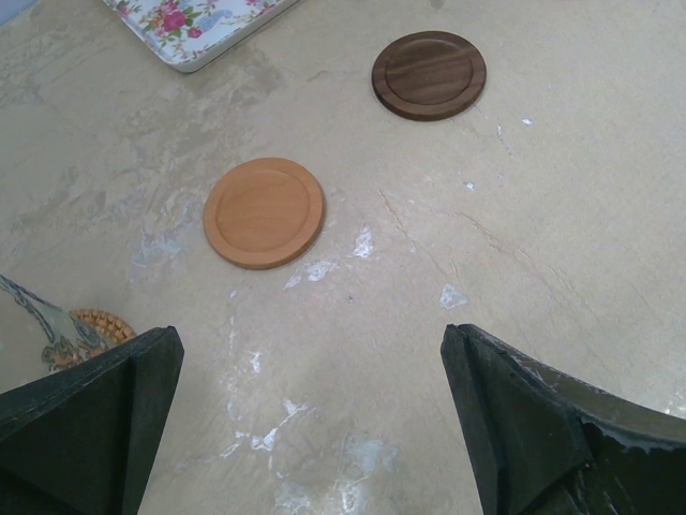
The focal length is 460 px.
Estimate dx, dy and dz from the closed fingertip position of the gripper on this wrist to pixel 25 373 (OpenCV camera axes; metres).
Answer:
(-0.134, 0.026, 0.055)

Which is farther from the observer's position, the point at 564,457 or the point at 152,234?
the point at 152,234

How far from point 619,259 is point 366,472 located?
0.208m

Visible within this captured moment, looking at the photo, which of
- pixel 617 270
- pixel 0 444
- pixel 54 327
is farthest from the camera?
pixel 617 270

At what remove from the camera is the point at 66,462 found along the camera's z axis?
0.088 meters

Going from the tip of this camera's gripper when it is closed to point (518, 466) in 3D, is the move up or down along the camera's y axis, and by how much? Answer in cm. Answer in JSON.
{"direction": "down", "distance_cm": 1.8}

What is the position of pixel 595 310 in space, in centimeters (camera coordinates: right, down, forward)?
(15.7, 3.3, 28.6)

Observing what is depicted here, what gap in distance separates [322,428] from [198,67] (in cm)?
32.1

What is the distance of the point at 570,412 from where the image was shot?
3.09 inches

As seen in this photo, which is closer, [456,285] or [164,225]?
[456,285]

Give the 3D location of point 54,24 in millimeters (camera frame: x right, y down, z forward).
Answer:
(-293, -236, 460)

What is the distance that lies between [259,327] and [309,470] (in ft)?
0.309

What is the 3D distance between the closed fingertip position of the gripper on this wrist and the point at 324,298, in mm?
162

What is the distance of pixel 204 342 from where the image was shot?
1.008 ft

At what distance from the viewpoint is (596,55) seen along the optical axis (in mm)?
364

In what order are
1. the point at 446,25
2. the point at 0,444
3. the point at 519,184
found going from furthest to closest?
the point at 446,25 > the point at 519,184 > the point at 0,444

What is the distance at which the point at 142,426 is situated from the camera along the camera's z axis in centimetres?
12.1

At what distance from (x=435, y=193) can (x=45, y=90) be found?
0.373m

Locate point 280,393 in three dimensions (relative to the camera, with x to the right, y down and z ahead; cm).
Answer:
(-4.0, 8.5, 28.8)

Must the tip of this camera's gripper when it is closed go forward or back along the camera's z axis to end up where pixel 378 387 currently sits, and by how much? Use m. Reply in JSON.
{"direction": "forward", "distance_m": 0.135}

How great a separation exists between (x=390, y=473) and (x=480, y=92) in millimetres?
283

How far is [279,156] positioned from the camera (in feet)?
1.184

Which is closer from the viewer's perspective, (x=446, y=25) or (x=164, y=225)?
(x=164, y=225)

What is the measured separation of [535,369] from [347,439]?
0.632 feet

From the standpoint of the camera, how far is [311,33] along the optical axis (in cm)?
41.0

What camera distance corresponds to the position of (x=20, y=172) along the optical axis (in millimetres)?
387

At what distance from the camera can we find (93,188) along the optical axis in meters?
0.370
